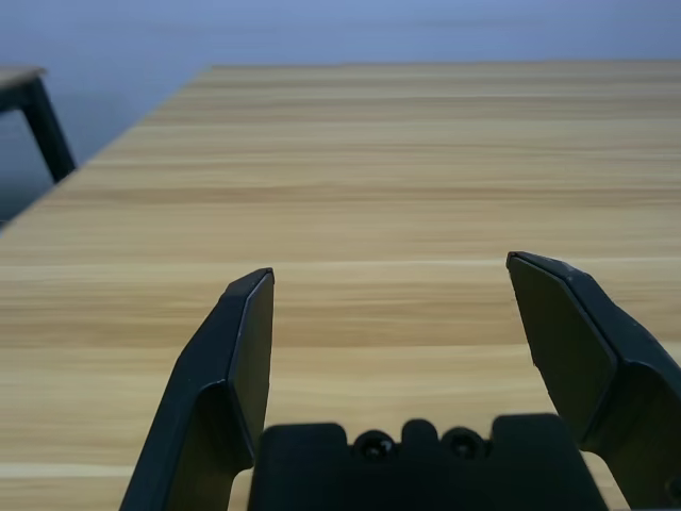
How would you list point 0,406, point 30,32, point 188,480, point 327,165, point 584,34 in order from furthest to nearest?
point 30,32, point 584,34, point 327,165, point 0,406, point 188,480

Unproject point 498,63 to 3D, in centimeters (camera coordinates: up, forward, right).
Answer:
(33.9, 72.7, 27.5)

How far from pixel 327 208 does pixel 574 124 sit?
0.341 metres

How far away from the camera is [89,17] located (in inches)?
29.92

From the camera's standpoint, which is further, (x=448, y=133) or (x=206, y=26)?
(x=206, y=26)

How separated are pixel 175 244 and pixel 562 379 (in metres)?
0.277

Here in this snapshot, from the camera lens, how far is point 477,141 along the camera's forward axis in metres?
0.454

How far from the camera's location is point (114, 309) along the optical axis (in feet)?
0.825

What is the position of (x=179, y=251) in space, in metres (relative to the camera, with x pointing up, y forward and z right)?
(0.004, 0.298, -0.115)

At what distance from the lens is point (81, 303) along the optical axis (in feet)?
0.841

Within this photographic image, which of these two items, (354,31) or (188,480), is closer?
(188,480)

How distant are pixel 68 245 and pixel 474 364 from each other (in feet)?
0.955

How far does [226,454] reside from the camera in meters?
0.081

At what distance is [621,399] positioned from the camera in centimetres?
7.6

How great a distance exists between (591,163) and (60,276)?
1.512 ft

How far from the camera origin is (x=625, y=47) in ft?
2.218

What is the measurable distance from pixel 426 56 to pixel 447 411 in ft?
2.231

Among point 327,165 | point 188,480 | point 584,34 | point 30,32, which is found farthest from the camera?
point 30,32

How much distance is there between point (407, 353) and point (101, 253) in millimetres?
226

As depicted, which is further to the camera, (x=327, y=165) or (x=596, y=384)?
(x=327, y=165)

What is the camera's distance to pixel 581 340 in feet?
0.277

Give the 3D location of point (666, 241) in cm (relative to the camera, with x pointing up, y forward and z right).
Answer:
(1.2, 30.0, 23.5)

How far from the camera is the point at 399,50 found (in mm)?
720
